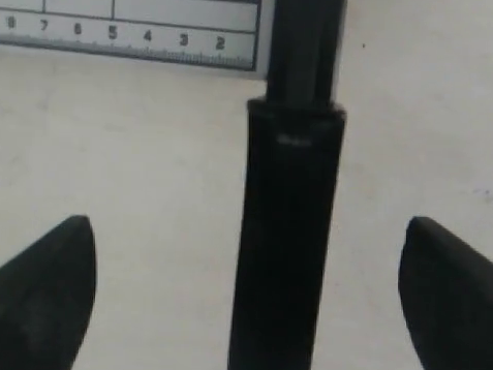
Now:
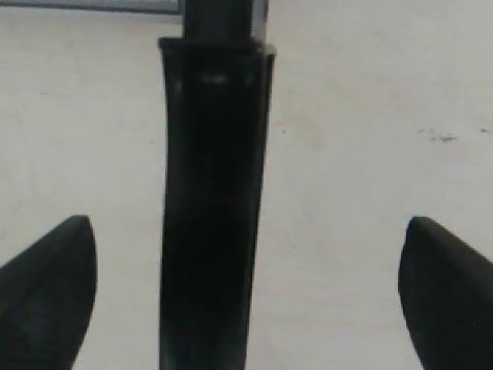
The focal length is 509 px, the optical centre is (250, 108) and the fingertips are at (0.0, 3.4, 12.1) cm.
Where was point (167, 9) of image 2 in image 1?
[242, 66]
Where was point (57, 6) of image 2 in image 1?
[139, 57]
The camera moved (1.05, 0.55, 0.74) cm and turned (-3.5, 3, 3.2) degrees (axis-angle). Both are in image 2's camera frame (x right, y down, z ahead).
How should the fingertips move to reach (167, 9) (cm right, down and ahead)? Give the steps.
In image 1: (242, 66)
Lens distortion: small
Corrected for the turn = (242, 66) rotated by (3.5, -3, -3.2) degrees = (212, 36)
Parallax in x = 212 - 167 = 45 px
Pixels from centre = 212 - 250 = -38 px
Depth = (focal length * move right - pixels from centre * move ahead) / parallax = (509 * 1.05 - (-38) * 0.74) / 45 = (534.45 - (-28.12)) / 45 = 562.57 / 45 = 12.5 cm
Right of the camera = (x - centre x) * depth / focal length = (167 - 250) * 12.5 / 509 = -2.0 cm
Down from the camera = (y - centre y) * depth / focal length = (9 - 108) * 12.5 / 509 = -2.4 cm
From the fingertips = (right, down, depth) - fingertips = (-2.0, -2.4, 12.5) - (0.0, 3.4, 12.1) = (-2.0, -5.8, 0.4) cm
Between the fingers? no
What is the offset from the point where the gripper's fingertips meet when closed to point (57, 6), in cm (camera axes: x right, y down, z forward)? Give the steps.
In image 1: (139, 57)
Lens distortion: small
Corrected for the turn = (139, 57) rotated by (3.5, -3, -3.2) degrees = (106, 32)
Parallax in x = 106 - 57 = 49 px
Pixels from centre = 106 - 250 = -144 px
Depth = (focal length * move right - pixels from centre * move ahead) / parallax = (509 * 1.05 - (-144) * 0.74) / 49 = (534.45 - (-106.56)) / 49 = 641.01 / 49 = 13.1 cm
Right of the camera = (x - centre x) * depth / focal length = (57 - 250) * 13.1 / 509 = -5.0 cm
Down from the camera = (y - centre y) * depth / focal length = (6 - 108) * 13.1 / 509 = -2.6 cm
From the fingertips = (right, down, depth) - fingertips = (-5.0, -2.6, 13.1) - (0.0, 3.4, 12.1) = (-5.0, -6.0, 1.0) cm
Between the fingers? no
